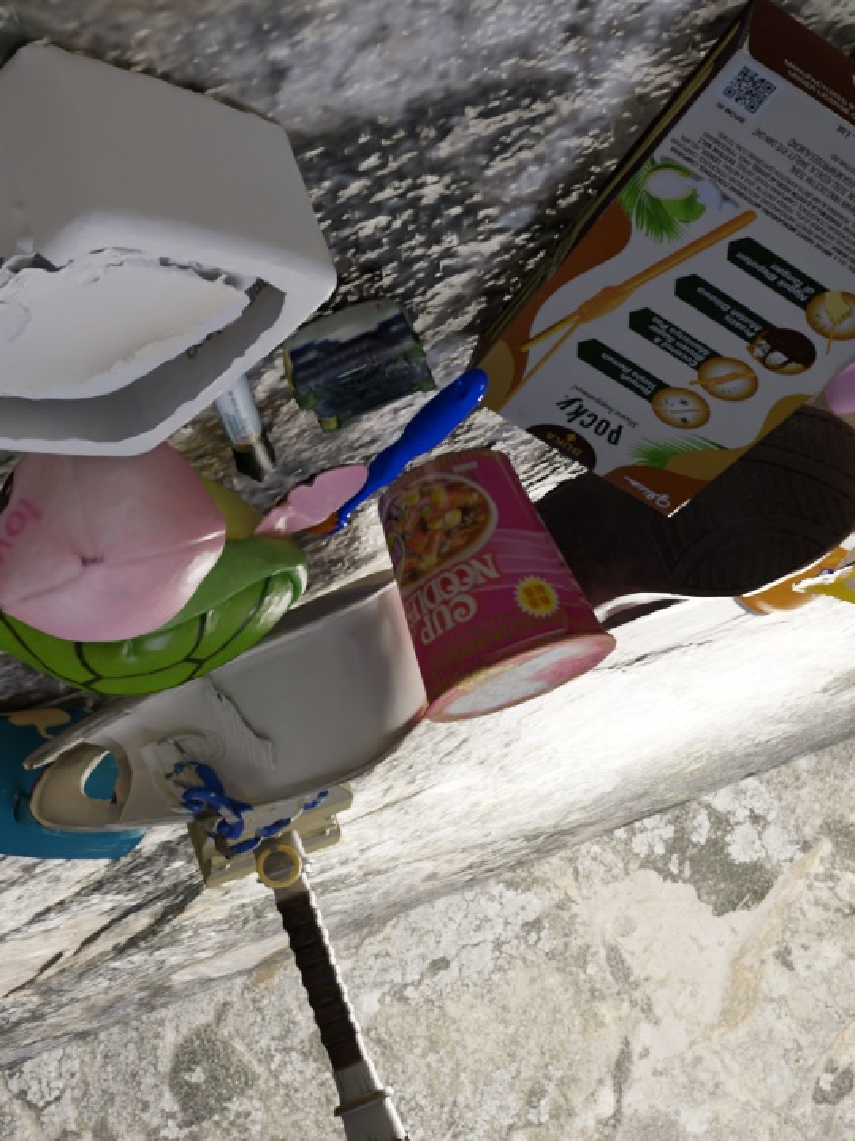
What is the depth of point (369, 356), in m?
0.511
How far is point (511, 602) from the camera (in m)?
0.648
